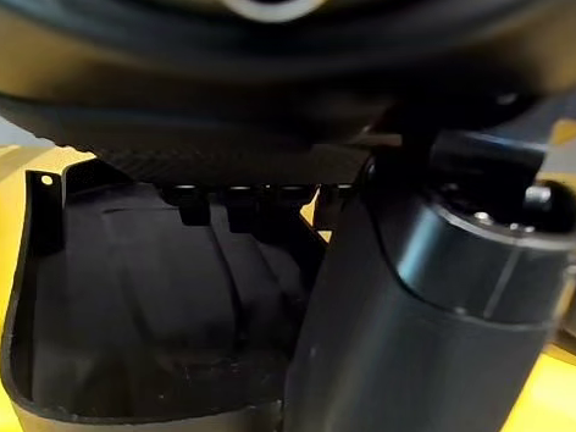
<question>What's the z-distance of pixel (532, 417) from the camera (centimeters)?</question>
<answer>about 14.3 cm</answer>
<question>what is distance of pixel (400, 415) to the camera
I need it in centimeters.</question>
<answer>about 6.4 cm</answer>
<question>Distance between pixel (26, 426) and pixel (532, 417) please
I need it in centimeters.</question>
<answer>about 18.2 cm</answer>
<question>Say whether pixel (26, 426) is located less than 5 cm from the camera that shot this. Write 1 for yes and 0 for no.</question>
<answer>0</answer>
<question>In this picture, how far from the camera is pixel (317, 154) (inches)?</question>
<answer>about 2.9 in</answer>
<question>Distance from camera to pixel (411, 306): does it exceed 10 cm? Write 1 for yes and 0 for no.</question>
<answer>0</answer>
